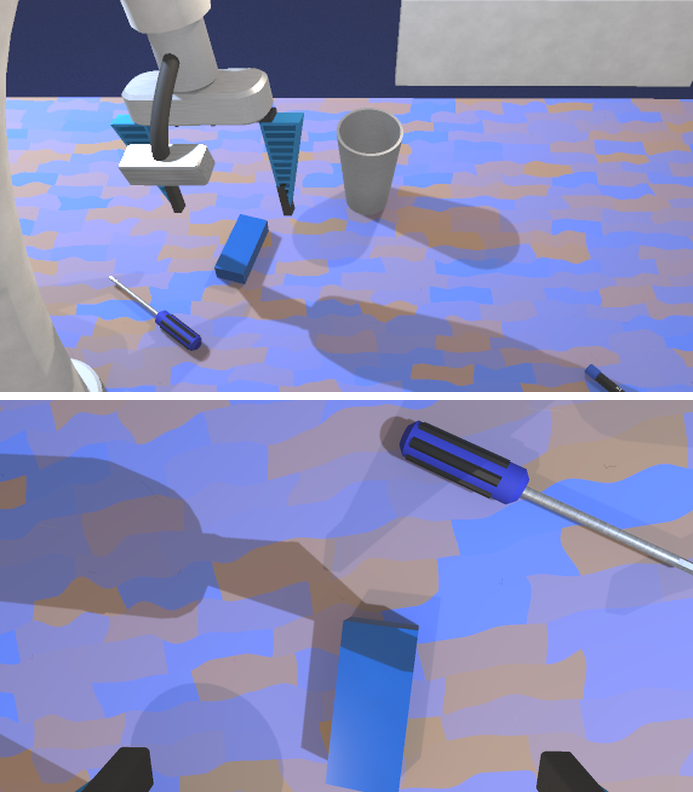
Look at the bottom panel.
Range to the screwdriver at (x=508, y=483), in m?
0.16 m
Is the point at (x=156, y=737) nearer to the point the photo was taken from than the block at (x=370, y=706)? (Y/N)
N
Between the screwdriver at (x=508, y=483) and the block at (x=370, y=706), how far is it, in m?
0.10 m
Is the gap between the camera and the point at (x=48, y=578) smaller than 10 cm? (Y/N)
N
